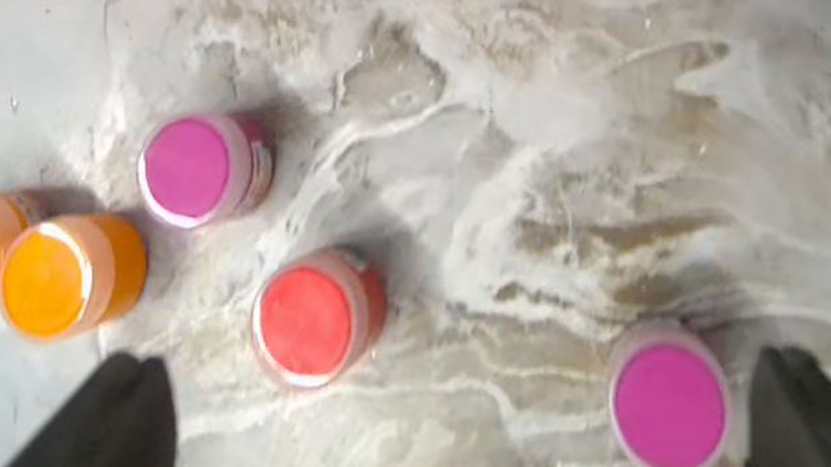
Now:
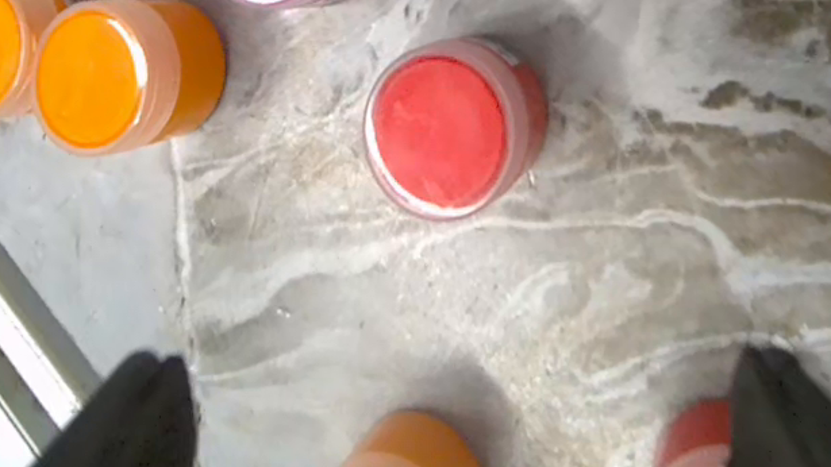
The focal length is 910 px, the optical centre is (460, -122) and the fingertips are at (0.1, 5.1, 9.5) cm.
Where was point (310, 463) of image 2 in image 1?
out of view
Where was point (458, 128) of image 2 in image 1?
[319, 318]
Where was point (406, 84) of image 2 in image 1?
[282, 287]
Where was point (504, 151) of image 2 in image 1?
[351, 336]
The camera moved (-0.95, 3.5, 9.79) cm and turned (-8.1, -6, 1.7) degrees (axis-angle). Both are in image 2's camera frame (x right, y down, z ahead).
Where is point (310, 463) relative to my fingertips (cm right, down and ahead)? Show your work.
In image 1: out of view, so can't triangulate
Estimated depth ≈ 21.9 cm
Right of the camera ≈ -3.6 cm
Down from the camera ≈ 13.2 cm
Offset = (right, down, depth) - fingertips = (-3.6, 13.2, 21.9) - (0.1, 5.1, 9.5) = (-3.7, 8.1, 12.4) cm
Between the fingers? no
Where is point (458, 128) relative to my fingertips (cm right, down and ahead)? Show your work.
In image 1: (319, 318)
Lens distortion: small, but non-square pixels can throw off triangulation
Estimated depth ≈ 18.3 cm
Right of the camera ≈ 0.0 cm
Down from the camera ≈ 4.7 cm
Offset = (right, down, depth) - fingertips = (0.0, 4.7, 18.3) - (0.1, 5.1, 9.5) = (-0.1, -0.4, 8.8) cm
Between the fingers? no
